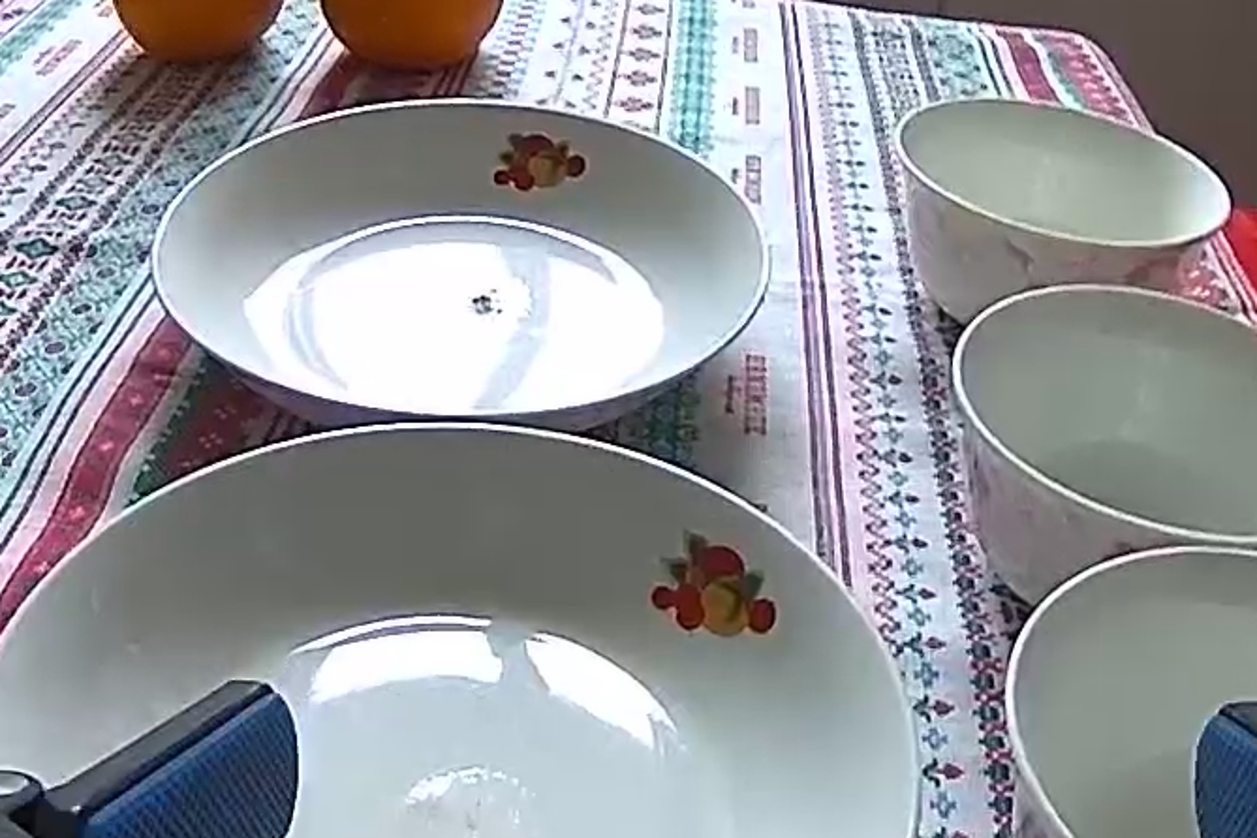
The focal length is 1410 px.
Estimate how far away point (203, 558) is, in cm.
29.1
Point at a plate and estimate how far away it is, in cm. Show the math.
Pixel: (397, 258)
Edges: (153, 255), (767, 270)
Size in pixels = √((767 - 153)² + (270 - 255)²) = 614 px
Actual size ≈ 18.0 cm
Distance = focal length · actual size / size in pixels = 1410 · 18.0 / 614 = 41.3 cm
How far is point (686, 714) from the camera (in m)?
0.29
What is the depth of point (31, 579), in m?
0.30
